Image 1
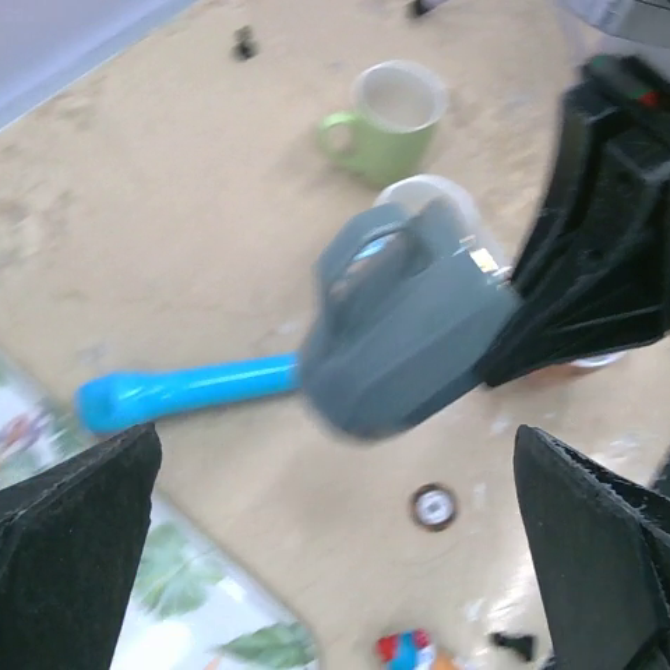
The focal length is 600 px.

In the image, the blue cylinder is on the left.
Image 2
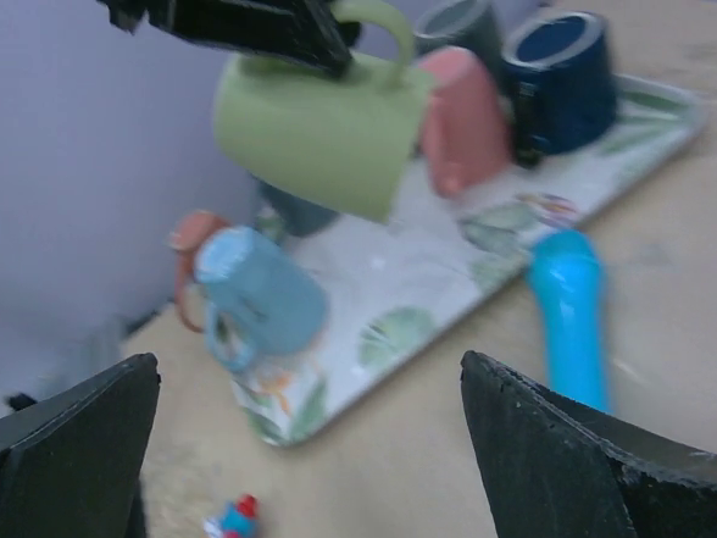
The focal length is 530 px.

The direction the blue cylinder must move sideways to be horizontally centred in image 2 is left.
